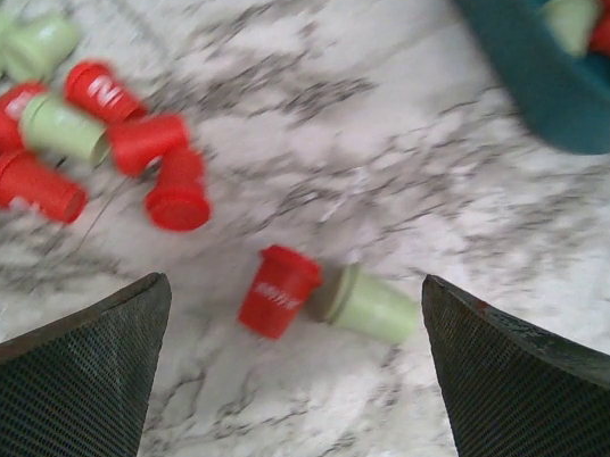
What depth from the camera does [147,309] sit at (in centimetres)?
12.8

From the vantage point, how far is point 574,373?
70 mm

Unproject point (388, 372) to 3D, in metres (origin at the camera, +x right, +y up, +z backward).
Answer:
(0.044, -0.076, -0.234)

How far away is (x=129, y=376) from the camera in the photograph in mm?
115

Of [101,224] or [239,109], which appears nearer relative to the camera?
[101,224]

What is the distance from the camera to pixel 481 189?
28.1cm

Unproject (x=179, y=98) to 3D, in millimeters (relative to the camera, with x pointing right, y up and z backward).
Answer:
(-85, 88, -298)

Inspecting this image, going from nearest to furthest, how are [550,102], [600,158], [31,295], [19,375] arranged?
[19,375]
[31,295]
[550,102]
[600,158]

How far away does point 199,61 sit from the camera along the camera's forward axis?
31.1 cm

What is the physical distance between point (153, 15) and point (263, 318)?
0.814ft

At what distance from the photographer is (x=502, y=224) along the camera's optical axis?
272 mm

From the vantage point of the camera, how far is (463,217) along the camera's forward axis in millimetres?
272

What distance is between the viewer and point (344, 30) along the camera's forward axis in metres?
0.330

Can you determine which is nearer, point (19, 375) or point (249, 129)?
point (19, 375)

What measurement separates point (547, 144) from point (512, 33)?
0.249ft

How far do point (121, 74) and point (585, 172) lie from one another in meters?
0.317

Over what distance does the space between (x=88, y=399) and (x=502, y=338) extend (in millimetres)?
88

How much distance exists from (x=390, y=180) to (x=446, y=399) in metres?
0.174

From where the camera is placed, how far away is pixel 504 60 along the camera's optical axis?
299 millimetres

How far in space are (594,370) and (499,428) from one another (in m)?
0.028

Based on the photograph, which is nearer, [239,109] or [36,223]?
[36,223]

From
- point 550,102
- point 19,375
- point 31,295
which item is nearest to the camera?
point 19,375

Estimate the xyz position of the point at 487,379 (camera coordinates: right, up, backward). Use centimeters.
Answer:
(4.0, -3.3, -9.8)
